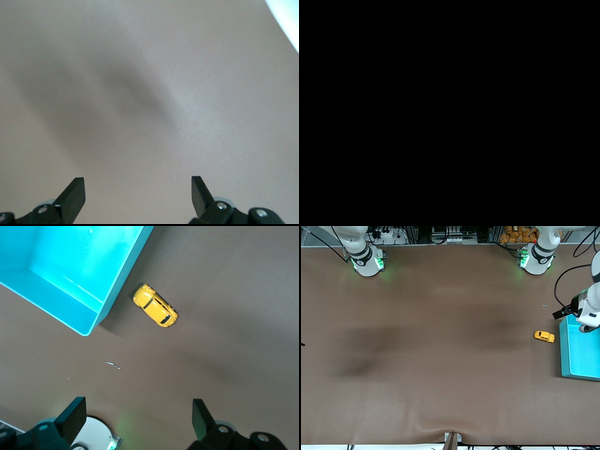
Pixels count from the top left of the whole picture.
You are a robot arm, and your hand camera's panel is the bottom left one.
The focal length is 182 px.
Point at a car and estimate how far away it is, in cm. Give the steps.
Location: (155, 312)
Endpoints: (137, 290), (173, 323)
Size in the image = sqrt((173 - 137)**2 + (323 - 290)**2) = 49 px
Physical size ~ 10.6 cm
Distance from the camera = focal length * physical size / size in the image = 182 * 10.6 / 49 = 39.4 cm
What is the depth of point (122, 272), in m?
0.315
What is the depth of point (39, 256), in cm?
40.3
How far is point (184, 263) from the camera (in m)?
0.366
